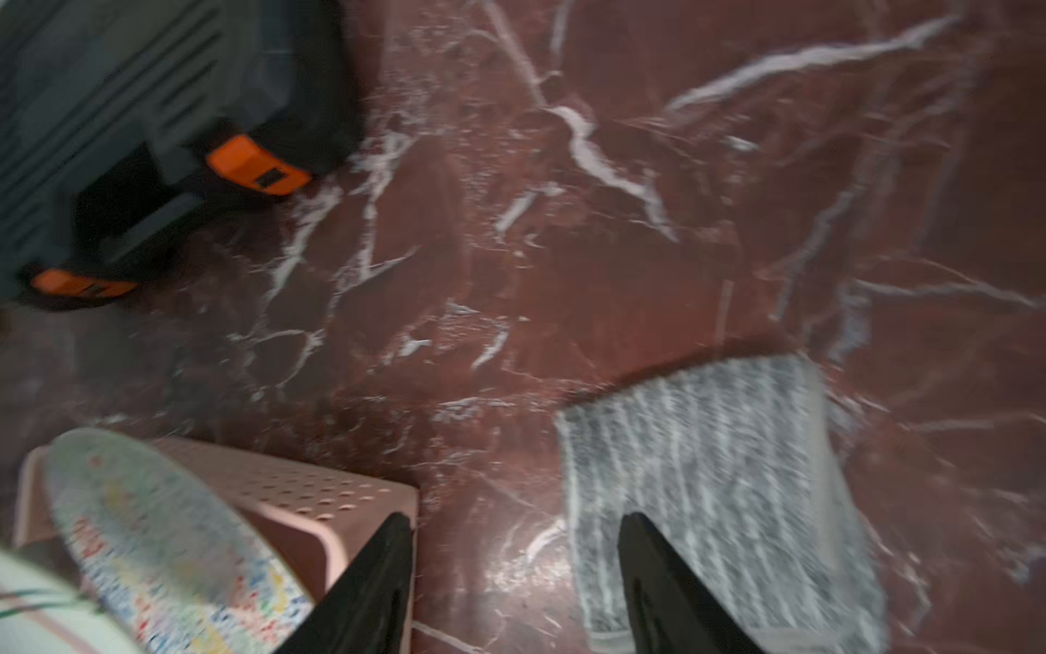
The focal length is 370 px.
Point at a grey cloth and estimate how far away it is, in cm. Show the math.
Location: (703, 448)
Edge pixels: (570, 539), (851, 500)
Apparent size = √((851 - 570)² + (539 - 500)²) = 284 px
True size ≈ 13.9 cm
Distance = focal length × true size / apparent size = 370 × 13.9 / 284 = 18.1 cm
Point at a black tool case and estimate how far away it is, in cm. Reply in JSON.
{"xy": [176, 110], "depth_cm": 24.5}
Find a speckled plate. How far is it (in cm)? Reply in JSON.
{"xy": [187, 575], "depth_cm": 24.6}
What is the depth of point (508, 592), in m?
0.23
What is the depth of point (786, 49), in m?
0.20
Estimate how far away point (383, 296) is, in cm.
27.6
